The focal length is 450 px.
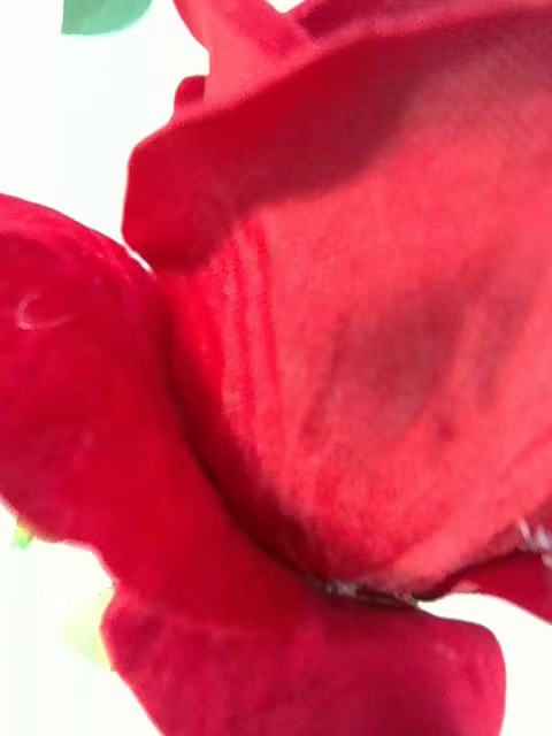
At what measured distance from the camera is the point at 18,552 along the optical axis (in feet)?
1.10

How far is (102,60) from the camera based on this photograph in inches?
10.99

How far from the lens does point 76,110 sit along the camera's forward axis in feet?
0.94

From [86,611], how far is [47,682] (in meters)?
0.08

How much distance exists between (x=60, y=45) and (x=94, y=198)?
9.6cm

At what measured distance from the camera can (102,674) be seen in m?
0.34

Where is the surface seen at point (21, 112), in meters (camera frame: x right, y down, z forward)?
(-0.164, -0.170, 0.295)

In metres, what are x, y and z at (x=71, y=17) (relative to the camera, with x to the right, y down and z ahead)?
(-0.123, -0.219, 0.278)

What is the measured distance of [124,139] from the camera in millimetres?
285

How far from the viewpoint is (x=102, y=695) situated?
33.8 cm

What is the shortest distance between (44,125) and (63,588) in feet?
1.07

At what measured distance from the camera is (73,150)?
0.29 metres

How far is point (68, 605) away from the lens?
1.096ft

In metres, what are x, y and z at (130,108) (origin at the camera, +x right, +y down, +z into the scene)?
(-0.087, -0.164, 0.281)

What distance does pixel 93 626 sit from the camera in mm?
331
